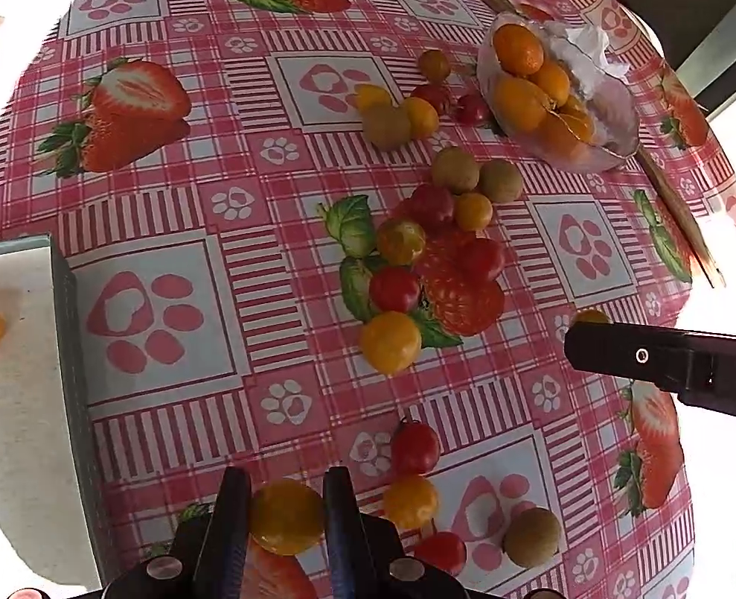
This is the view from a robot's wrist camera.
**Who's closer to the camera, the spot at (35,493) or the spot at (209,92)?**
The spot at (35,493).

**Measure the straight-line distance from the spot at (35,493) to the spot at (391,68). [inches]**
Roughly 12.0 inches.

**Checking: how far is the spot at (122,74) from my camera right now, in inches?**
Roughly 8.4 inches.

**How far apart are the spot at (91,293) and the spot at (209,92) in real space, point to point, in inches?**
Roughly 5.1 inches.

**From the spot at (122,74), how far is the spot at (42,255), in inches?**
Roughly 5.3 inches.

